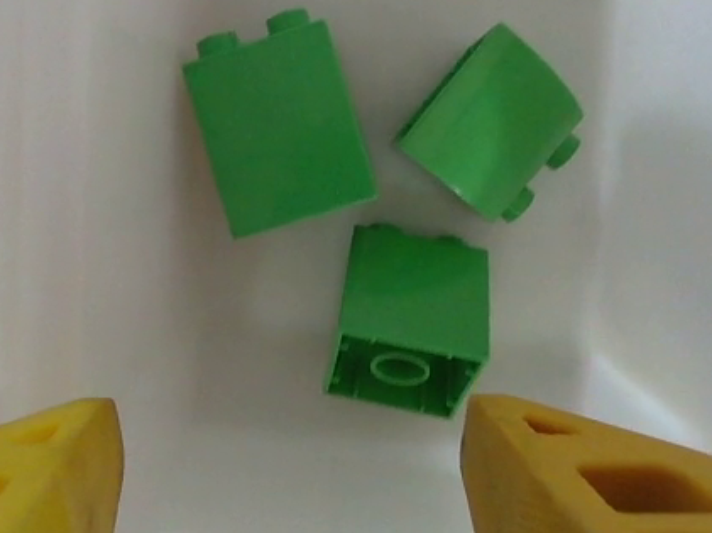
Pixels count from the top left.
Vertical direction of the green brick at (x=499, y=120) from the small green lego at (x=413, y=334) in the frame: up
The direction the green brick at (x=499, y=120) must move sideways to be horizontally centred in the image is left.
